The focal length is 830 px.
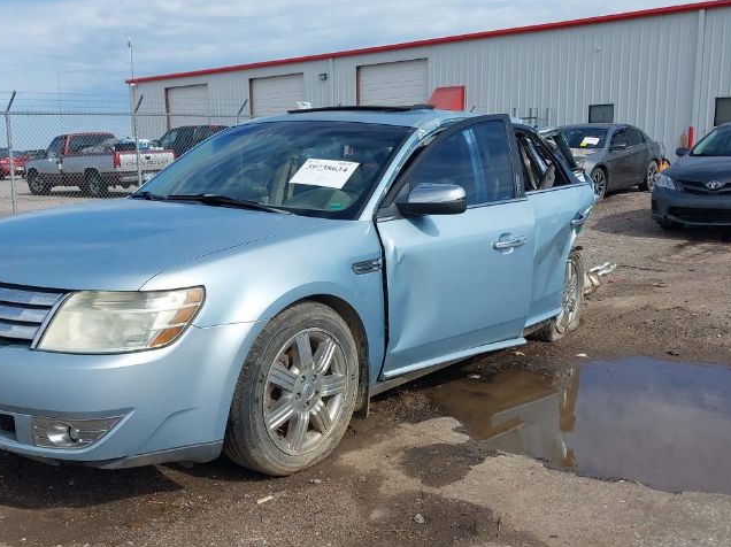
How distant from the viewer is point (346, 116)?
4752mm

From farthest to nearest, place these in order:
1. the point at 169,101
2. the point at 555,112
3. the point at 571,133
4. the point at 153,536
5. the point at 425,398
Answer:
the point at 169,101 → the point at 555,112 → the point at 571,133 → the point at 425,398 → the point at 153,536

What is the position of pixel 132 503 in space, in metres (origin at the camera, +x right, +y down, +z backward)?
(-0.96, 0.95, -3.34)

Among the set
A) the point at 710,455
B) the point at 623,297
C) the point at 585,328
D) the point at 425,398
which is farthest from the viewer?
the point at 623,297

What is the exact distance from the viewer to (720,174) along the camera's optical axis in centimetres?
1057

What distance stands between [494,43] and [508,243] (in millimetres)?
24212

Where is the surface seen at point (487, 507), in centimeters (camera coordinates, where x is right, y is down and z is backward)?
(50, 95, -337)

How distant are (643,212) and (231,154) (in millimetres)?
11097

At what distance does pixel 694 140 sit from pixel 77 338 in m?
23.3

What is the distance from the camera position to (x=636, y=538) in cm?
314

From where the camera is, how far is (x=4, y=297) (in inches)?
121

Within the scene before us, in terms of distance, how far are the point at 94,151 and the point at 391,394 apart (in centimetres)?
1658

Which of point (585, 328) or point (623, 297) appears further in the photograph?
point (623, 297)

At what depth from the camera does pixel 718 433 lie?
4281 mm

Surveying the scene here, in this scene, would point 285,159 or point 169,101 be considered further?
point 169,101

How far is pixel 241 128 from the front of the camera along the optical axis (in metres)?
5.00

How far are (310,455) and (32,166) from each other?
19721 millimetres

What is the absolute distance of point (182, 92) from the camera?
3852 cm

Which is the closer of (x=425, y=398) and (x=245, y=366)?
(x=245, y=366)

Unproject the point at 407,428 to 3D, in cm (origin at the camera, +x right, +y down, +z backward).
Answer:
(22, 80, -429)

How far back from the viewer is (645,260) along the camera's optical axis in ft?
31.8

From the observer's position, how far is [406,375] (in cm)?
419

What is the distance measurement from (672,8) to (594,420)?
2173 centimetres
